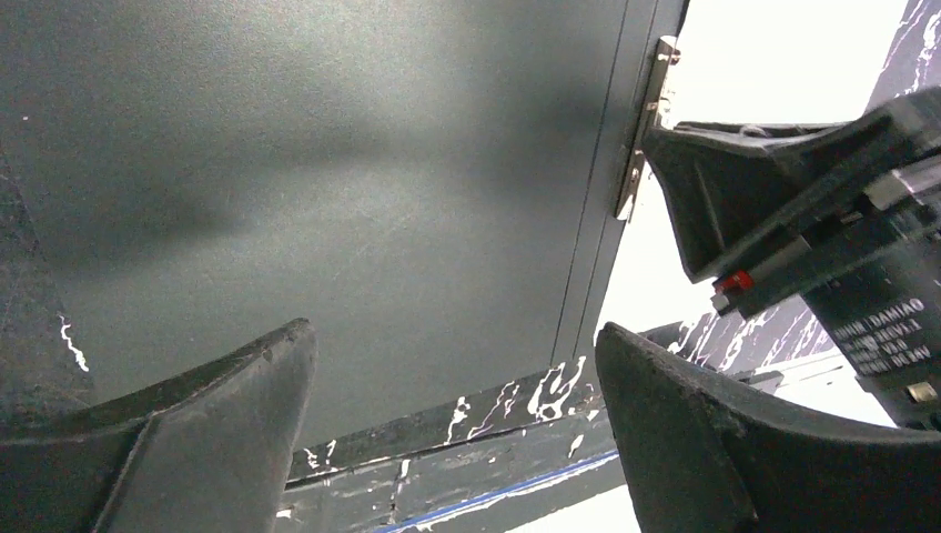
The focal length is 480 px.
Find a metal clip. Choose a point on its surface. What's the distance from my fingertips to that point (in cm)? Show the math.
Where the fingertips would meet: pixel (454, 328), depth: about 14.9 cm
Metal clip: pixel (668, 54), depth: about 24.0 cm
Ahead = object depth - fingertip depth = 24.0 - 14.9 = 9.1 cm
Right of the fingertips: about 10.6 cm
Down from the fingertips: about -12.7 cm
Distance = sqrt(ahead^2 + right^2 + down^2) = sqrt(9.1^2 + 10.6^2 + (-12.7)^2) = 18.9 cm
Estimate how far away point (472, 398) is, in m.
0.30
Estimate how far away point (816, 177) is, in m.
0.16
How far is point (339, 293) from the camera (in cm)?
21.6
